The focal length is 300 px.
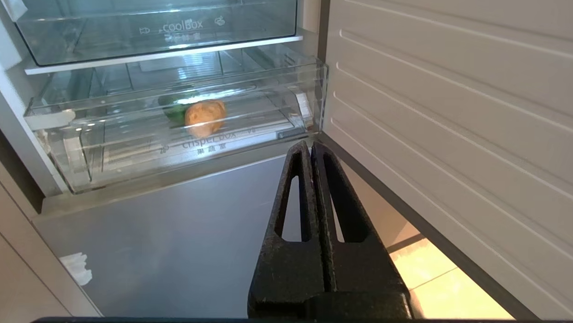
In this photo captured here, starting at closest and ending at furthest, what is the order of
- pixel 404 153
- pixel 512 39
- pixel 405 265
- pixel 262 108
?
pixel 512 39, pixel 404 153, pixel 262 108, pixel 405 265

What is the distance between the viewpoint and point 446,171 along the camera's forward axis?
1.299 ft

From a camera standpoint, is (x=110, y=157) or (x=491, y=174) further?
(x=110, y=157)

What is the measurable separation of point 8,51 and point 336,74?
0.51m

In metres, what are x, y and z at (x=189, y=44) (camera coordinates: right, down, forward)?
(-0.177, -0.214, 0.543)

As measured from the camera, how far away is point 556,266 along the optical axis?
310mm

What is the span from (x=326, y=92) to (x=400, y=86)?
0.627ft

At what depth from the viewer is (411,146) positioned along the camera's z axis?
17.21 inches

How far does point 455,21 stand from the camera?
333 mm

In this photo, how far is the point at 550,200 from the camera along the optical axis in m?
0.30

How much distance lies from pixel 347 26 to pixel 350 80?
8.7 cm

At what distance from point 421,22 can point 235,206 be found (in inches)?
19.40

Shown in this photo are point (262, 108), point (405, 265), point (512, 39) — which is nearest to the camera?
point (512, 39)

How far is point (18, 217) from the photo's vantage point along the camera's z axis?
22.34 inches

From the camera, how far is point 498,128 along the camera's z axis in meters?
0.32

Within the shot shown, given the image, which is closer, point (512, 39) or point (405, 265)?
point (512, 39)

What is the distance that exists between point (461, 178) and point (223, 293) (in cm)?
67.5

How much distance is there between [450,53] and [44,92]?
0.60m

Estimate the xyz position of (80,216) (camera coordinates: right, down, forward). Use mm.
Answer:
(-367, 98, 525)

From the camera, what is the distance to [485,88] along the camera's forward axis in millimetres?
324

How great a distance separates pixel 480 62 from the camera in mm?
321

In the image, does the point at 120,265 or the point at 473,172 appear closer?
the point at 473,172

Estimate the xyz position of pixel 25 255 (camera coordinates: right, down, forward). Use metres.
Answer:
(-0.543, 0.196, 0.614)
